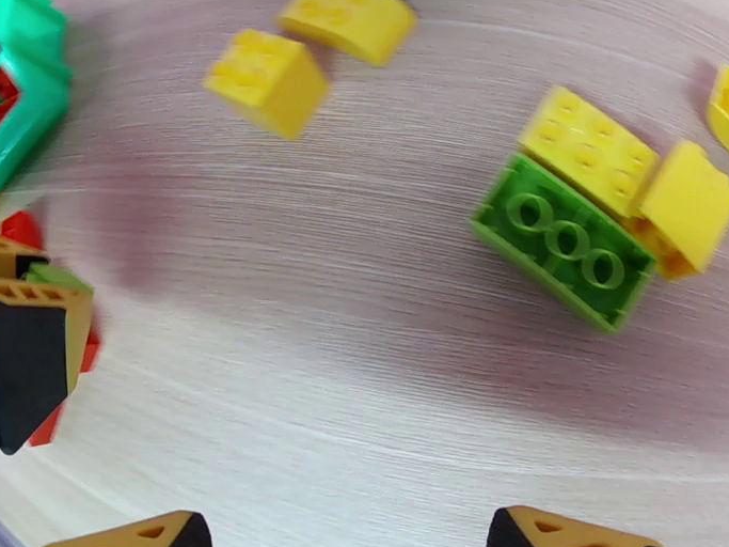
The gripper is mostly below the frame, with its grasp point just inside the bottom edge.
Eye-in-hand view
For alignment with the yellow lego, would you move the gripper left or right?
That's right.
Would a 69 millimeters advance of the TCP along its approach vector fall short of the yellow lego? Yes or no?
yes
by how far is the yellow lego above or below the gripper axis in the wrist cam image
In millimeters, please.
Estimate: 76 millimeters up.
